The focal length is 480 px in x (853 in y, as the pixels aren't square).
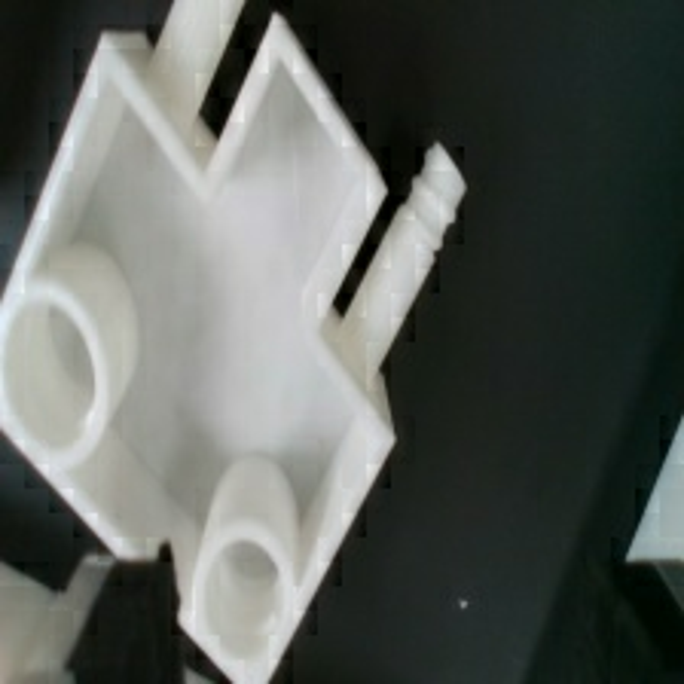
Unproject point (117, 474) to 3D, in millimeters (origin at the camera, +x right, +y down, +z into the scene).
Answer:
(-77, 26, 163)

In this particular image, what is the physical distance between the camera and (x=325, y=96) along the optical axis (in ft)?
0.43

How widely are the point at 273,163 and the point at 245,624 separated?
9.0 cm

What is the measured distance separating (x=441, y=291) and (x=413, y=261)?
0.98 inches

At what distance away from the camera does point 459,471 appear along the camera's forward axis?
18.6 centimetres

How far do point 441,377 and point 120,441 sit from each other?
116 mm

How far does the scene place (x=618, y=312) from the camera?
0.581ft

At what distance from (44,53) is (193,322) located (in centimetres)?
6.5

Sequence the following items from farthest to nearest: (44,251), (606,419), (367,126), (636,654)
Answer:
(606,419) > (367,126) > (44,251) > (636,654)

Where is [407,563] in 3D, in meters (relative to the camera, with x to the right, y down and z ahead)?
(0.024, 0.051, 0.192)

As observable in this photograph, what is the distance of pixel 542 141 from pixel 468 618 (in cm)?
10.9

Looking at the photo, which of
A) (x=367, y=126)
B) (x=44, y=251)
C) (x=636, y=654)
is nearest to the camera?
(x=636, y=654)

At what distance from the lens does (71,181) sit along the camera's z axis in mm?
137

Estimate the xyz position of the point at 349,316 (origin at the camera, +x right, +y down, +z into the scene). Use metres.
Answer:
(0.001, -0.004, 0.158)

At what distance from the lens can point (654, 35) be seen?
0.523 ft

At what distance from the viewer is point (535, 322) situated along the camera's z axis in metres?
0.18

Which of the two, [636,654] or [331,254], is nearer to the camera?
[636,654]

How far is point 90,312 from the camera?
140 millimetres

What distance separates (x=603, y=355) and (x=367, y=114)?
0.10 meters

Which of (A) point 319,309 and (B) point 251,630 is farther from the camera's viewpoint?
(B) point 251,630

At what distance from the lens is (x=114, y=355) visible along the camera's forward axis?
0.15 m

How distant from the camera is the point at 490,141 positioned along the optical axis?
0.16 metres
